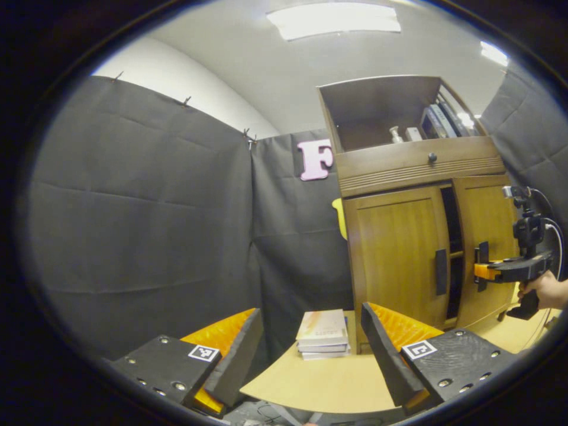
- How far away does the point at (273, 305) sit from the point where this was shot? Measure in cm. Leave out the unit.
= 45.5
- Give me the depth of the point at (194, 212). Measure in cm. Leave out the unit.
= 42.6
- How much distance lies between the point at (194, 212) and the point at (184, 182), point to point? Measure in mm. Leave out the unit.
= 91
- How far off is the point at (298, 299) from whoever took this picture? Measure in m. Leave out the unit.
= 0.443
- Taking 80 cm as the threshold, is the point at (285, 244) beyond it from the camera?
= no
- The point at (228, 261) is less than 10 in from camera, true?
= no
